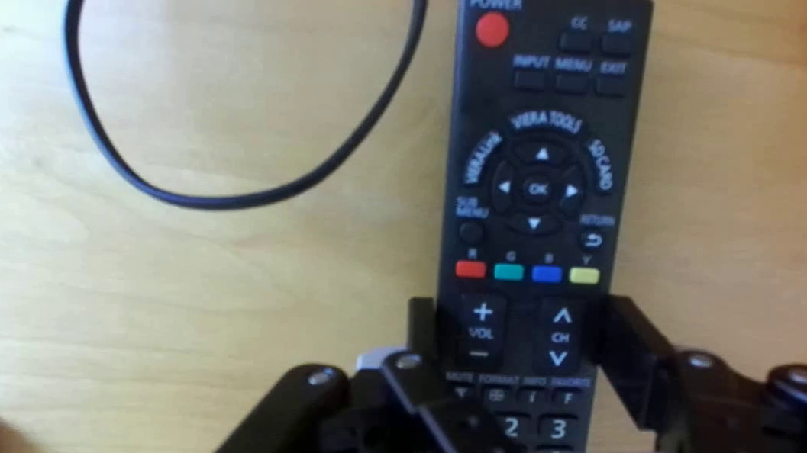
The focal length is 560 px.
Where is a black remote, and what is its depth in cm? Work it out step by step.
Pixel: (550, 52)
Edges: (444, 215), (618, 227)
Size in the image = sqrt((618 - 444)**2 + (227 - 215)**2) = 174 px
Real size ~ 4.8 cm
Depth = focal length * real size / size in the image = 560 * 4.8 / 174 = 15.4 cm
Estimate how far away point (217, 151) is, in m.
0.174
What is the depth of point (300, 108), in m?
0.171
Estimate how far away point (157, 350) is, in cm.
19.2
